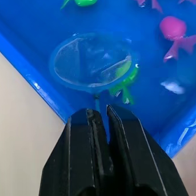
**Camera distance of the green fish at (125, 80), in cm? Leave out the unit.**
17.1

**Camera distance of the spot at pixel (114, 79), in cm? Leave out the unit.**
17.1

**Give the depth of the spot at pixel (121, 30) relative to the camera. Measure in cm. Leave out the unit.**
18.7

